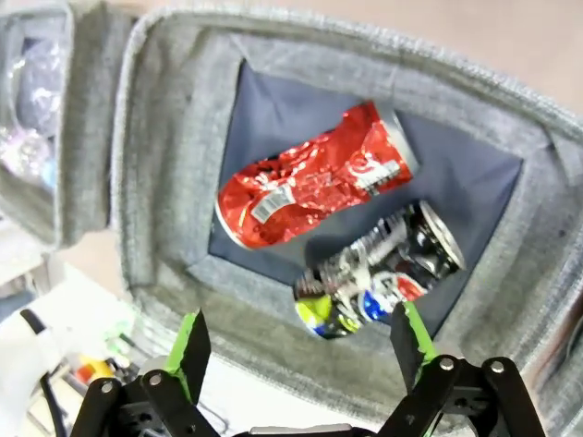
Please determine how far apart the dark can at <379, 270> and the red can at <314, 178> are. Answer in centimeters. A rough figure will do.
7 centimeters
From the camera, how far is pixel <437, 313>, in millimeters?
234 millimeters
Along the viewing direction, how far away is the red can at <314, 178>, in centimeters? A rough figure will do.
19 centimeters
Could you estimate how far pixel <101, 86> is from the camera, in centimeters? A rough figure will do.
23 centimeters
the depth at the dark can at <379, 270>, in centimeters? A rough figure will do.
20 centimeters
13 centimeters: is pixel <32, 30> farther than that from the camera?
Yes
